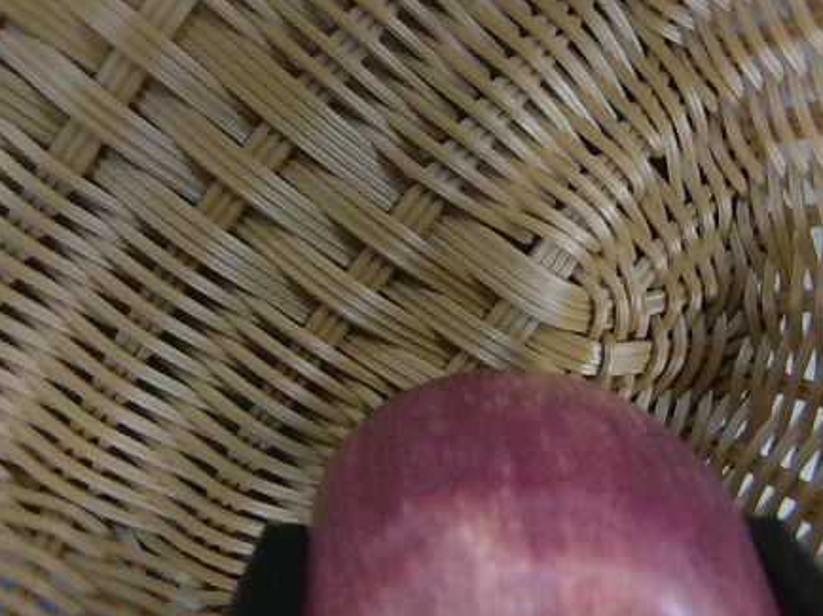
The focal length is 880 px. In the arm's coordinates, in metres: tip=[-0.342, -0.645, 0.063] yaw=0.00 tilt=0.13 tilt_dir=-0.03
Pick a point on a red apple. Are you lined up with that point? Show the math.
Red apple: pixel (518, 537)
Going straight down, the gripper lands at: (478, 461)
Gap right in the image: about -0.007 m, after correcting for the viewing angle (in raw pixels, the point is right of the landing spot)
Gap up in the image: about 0.021 m, after correcting for the viewing angle (in raw pixels, the point is below the landing spot)
Image right, in the arm's axes = (cos(yaw), sin(yaw)) = (cos(0.00), sin(0.00)) = (1.000, 0.000)
Image up, in the arm's axes = (-sin(yaw), cos(yaw)) = (0.000, 1.000)
Move = gap right * image right + gap up * image up = -0.007 * (1.000, 0.000) + 0.021 * (0.000, 1.000) = (-0.007, 0.021) m
New position = tip + move = (-0.342, -0.645) + (-0.007, 0.021) = (-0.349, -0.624) m
Length of the move = sqrt((-0.007)^2 + 0.021^2) = 0.022 m
Lined up (within 0.02 m)? 0.022 >= 0.02, so no
